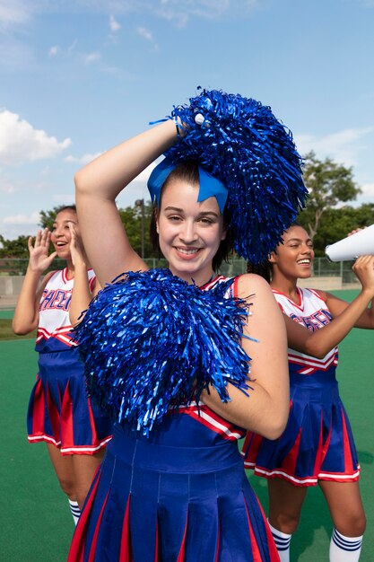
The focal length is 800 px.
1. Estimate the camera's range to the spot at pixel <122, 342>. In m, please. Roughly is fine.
That's 1.6 metres.
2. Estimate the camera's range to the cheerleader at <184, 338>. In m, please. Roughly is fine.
That's 1.6 metres.
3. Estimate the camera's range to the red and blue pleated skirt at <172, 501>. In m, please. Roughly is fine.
That's 1.7 metres.
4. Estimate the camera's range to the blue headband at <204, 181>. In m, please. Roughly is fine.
That's 1.8 metres.
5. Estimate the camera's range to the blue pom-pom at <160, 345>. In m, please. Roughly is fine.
That's 1.6 metres.
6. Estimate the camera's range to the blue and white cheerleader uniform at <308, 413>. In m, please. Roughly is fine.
That's 2.6 metres.
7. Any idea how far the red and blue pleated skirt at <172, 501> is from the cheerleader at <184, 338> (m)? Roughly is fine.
~0.4 metres
